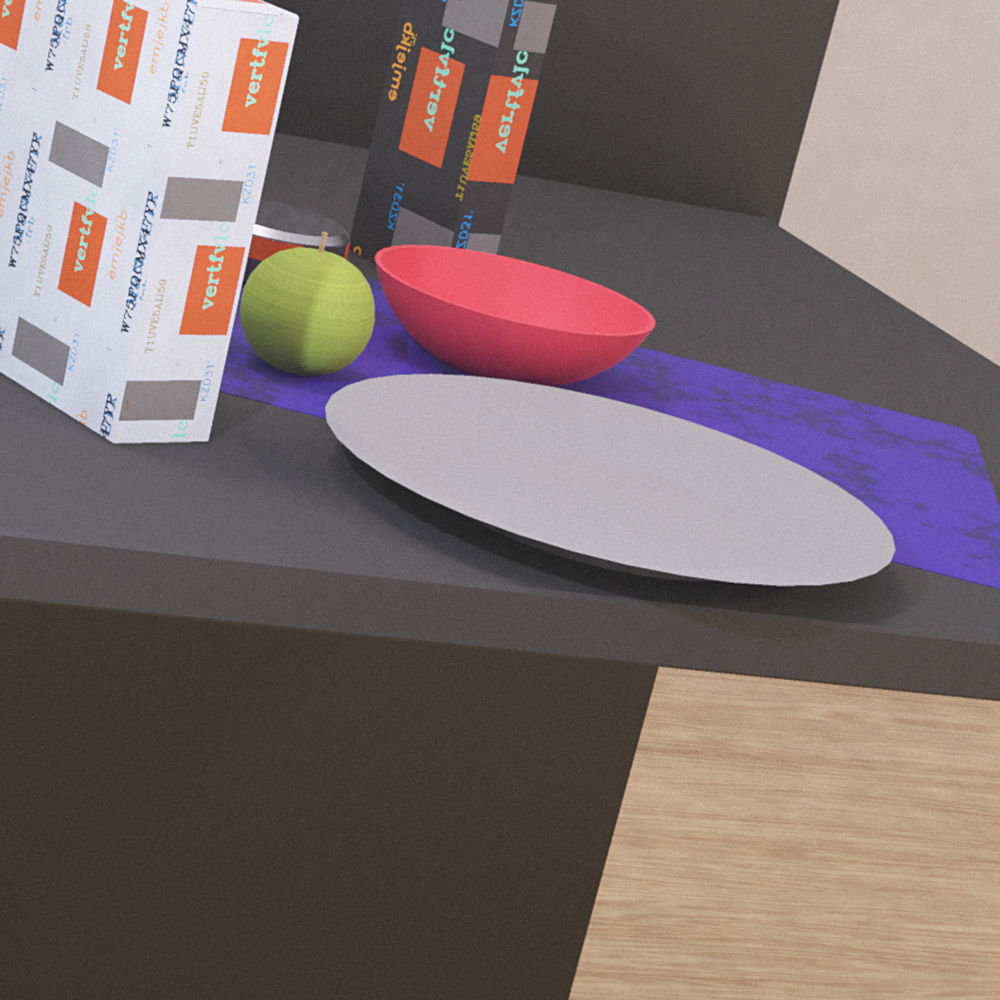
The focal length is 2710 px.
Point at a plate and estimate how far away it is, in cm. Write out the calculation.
Location: (609, 481)
Opposite edges: (326, 413), (892, 555)
Size in the image = √((892 − 326)² + (555 − 413)²) = 584 px
Actual size ≈ 26.4 cm
Distance from the camera = focal length × actual size / size in the image = 2710 × 26.4 / 584 = 122.5 cm
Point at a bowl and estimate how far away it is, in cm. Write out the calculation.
Location: (514, 299)
Opposite edges: (385, 295), (636, 345)
Size in the image = √((636 − 385)² + (345 − 295)²) = 256 px
Actual size ≈ 13.5 cm
Distance from the camera = focal length × actual size / size in the image = 2710 × 13.5 / 256 = 142.9 cm
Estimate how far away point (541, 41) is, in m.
1.578
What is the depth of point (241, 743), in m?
2.152
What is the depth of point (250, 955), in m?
2.223
